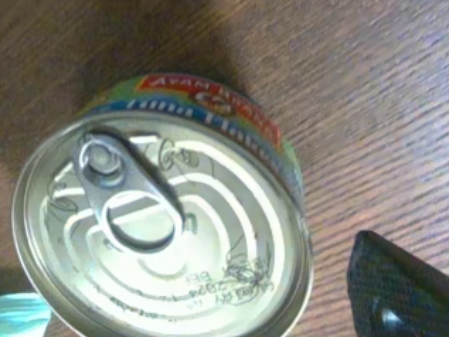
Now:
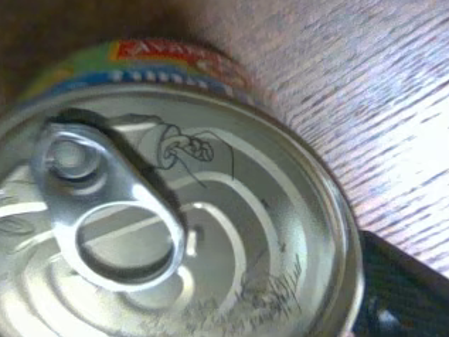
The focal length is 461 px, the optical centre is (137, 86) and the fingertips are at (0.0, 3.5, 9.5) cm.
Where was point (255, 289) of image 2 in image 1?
[237, 266]
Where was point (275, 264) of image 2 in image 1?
[251, 248]
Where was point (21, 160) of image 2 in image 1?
[69, 158]
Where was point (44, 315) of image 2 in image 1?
[88, 272]
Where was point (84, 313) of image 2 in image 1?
[114, 273]
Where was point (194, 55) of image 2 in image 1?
[198, 88]
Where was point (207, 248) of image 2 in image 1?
[200, 231]
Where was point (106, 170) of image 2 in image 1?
[124, 169]
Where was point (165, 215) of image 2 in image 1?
[165, 204]
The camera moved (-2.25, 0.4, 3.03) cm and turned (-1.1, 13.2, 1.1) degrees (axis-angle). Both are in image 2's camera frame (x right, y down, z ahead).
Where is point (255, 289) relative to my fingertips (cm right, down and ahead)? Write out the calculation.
In image 1: (237, 266)
Lens distortion: small
With the camera's turn undone = (237, 266) rotated by (1.1, -13.2, -1.1) degrees = (132, 251)
Shift in x = 132 - 255 = -123 px
Pixels from centre = 132 - 137 = -5 px
Depth = (focal length · move right - pixels from centre · move ahead) / shift = (461 · (-2.25) - (-5) · 3.03) / (-123) = (-1037.25 - (-15.15)) / (-123) = -1022.1 / (-123) = 8.3 cm
Right of the camera = (x - centre x) · depth / focal length = (255 - 137) · 8.3 / 461 = 2.1 cm
Down from the camera = (y - centre y) · depth / focal length = (289 - 86) · 8.3 / 461 = 3.7 cm
From the fingertips = (right, down, depth) - fingertips = (2.1, 3.7, 8.3) - (0.0, 3.5, 9.5) = (2.1, 0.2, -1.2) cm
Is that point where the fingertips would close? maybe
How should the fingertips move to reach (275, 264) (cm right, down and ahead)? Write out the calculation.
In image 1: (251, 248)
Lens distortion: small
With the camera's turn undone = (251, 248) rotated by (1.1, -13.2, -1.1) degrees = (145, 232)
Shift in x = 145 - 275 = -130 px
Pixels from centre = 145 - 137 = 8 px
Depth = (focal length · move right - pixels from centre · move ahead) / shift = (461 · (-2.25) - 8 · 3.03) / (-130) = (-1037.25 - 24.24) / (-130) = -1061.49 / (-130) = 8.2 cm
Right of the camera = (x - centre x) · depth / focal length = (275 - 137) · 8.2 / 461 = 2.5 cm
Down from the camera = (y - centre y) · depth / focal length = (264 - 86) · 8.2 / 461 = 3.2 cm
From the fingertips = (right, down, depth) - fingertips = (2.5, 3.2, 8.2) - (0.0, 3.5, 9.5) = (2.5, -0.3, -1.3) cm
Is that point where the fingertips would close? maybe
